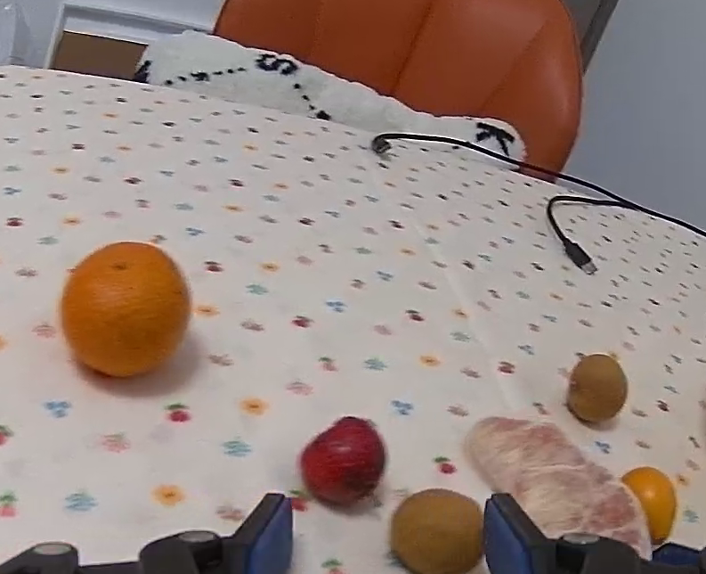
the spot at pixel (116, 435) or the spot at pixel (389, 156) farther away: The spot at pixel (389, 156).
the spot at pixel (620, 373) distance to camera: 26 cm.
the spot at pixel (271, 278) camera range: 28 cm.
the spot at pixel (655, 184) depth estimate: 140 cm.
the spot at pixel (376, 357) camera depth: 25 cm.
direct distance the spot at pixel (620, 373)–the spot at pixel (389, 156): 25 cm.
